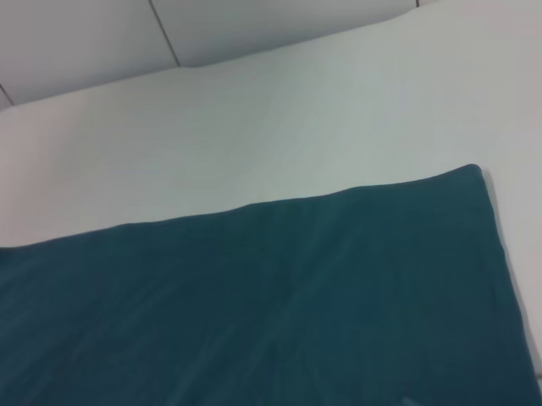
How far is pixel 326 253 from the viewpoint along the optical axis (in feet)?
1.404

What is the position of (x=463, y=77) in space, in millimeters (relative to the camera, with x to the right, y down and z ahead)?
(207, -142, 573)

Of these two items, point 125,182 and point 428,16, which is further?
point 428,16

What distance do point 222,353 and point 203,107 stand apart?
430mm

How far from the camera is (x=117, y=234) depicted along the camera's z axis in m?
0.545

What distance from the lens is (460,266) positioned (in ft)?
1.235

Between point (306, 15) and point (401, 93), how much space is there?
0.270 meters

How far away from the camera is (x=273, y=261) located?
0.439 metres

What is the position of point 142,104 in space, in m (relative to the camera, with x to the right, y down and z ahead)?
(-0.209, -0.158, 0.806)

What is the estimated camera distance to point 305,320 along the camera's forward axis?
1.249ft

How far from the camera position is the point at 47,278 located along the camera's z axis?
20.57 inches

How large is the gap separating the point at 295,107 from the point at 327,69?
0.095 metres

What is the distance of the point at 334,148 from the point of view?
546mm

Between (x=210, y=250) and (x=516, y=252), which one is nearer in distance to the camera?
(x=516, y=252)

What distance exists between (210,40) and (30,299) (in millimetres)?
510

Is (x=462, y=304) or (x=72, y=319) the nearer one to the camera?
(x=462, y=304)

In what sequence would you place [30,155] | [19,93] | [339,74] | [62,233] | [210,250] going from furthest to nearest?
[19,93] > [30,155] > [339,74] > [62,233] > [210,250]

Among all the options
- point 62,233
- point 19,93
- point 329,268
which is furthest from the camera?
point 19,93

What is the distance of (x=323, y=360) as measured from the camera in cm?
35.0

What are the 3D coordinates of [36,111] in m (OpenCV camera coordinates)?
(-0.431, -0.170, 0.934)

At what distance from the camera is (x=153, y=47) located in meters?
0.867

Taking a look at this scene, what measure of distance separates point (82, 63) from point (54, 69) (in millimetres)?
61

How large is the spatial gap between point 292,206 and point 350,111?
0.168m
